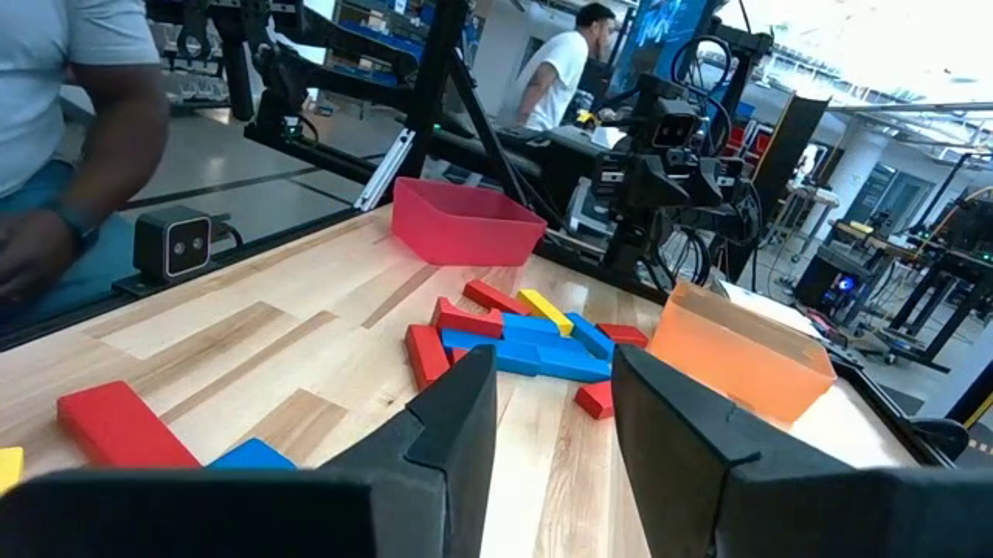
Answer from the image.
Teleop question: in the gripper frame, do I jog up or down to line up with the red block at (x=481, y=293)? Down.
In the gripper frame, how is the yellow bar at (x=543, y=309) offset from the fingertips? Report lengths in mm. Right: 30 mm / down: 167 mm / forward: 415 mm.
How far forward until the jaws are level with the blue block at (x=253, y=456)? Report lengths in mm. Approx. 105 mm.
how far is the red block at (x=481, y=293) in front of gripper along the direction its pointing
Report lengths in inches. Approx. 15.9 in.
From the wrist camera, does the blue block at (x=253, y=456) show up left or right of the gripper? Left.
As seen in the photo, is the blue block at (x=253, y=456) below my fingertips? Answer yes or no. Yes.
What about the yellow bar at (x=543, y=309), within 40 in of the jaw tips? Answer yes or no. Yes.
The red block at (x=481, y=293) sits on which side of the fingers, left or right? Left.
